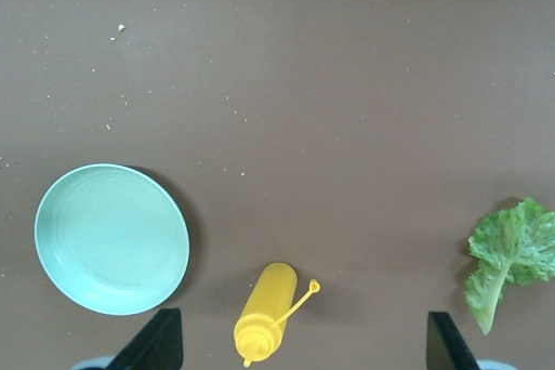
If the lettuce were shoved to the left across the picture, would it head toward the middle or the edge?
the middle
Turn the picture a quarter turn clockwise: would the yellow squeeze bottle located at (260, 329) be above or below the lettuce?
above
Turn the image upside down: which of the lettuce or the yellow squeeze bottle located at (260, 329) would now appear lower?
the lettuce
